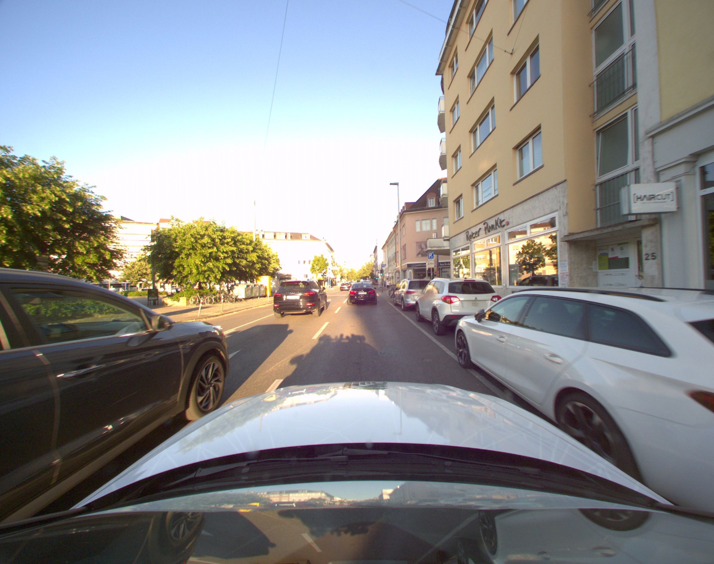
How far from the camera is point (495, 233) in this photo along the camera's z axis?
1294 cm

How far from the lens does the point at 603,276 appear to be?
8.16 meters

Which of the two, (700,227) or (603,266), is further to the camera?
(603,266)

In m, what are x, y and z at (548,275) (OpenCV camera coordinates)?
(6.99, -0.17, 10.00)

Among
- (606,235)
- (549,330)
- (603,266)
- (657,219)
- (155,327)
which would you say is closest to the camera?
(155,327)

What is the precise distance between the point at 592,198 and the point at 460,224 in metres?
9.06

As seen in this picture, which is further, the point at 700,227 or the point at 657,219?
the point at 657,219

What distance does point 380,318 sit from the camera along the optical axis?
36.2ft

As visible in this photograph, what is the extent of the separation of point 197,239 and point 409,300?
17.7m

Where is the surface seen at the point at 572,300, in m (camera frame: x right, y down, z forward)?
(1.98, 0.19, 2.51)

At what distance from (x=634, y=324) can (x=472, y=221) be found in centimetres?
1491

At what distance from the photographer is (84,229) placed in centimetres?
1377

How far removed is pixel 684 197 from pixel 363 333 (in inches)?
299

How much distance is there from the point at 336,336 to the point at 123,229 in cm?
1669

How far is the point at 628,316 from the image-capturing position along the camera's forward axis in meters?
1.92

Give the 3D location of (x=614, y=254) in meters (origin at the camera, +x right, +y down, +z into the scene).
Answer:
(7.33, -0.76, 7.75)

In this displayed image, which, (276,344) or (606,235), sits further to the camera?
(606,235)

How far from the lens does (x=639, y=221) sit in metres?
6.02

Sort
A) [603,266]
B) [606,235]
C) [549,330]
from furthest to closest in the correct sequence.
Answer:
1. [603,266]
2. [606,235]
3. [549,330]

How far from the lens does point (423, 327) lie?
8.59 meters

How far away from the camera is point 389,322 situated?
9771mm

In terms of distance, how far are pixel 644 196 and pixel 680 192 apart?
0.65 m

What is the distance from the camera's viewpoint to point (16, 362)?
1.43 meters
